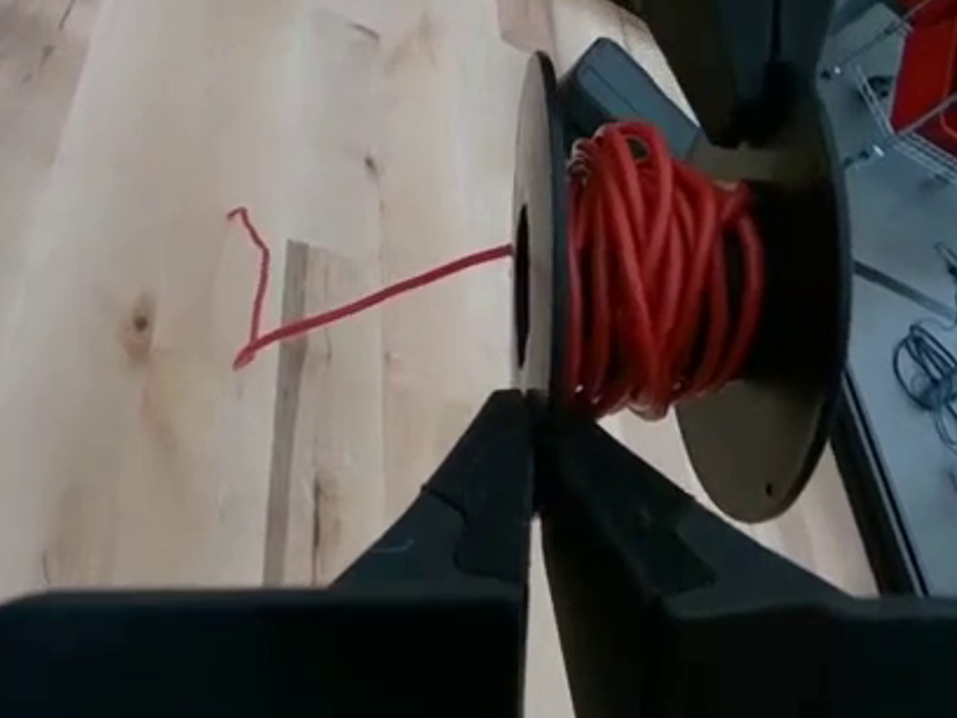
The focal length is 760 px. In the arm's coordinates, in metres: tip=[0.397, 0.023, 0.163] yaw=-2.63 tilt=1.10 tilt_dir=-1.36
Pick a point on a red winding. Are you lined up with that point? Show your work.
Red winding: at (662, 275)
Going straight down, the gripper lands at: (537, 428)
Error right in the image ≈ 0.004 m
Error up in the image ≈ 0.013 m
Image right, in the arm's axes = (cos(yaw), sin(yaw)) = (cos(-2.63), sin(-2.63)) = (-0.872, -0.490)
Image up, in the arm's axes = (-sin(yaw), cos(yaw)) = (0.490, -0.872)
Move = error right · image right + error up · image up = 0.004 · (-0.872, -0.490) + 0.013 · (0.490, -0.872) = (0.003, -0.013) m
Target = tip + move = (0.397, 0.023) + (0.003, -0.013) = (0.400, 0.010) m
Length of the move = √(0.003² + (-0.013)²) = 0.013 m
Lined up (within 0.02 m)? 0.013 < 0.02, so yes
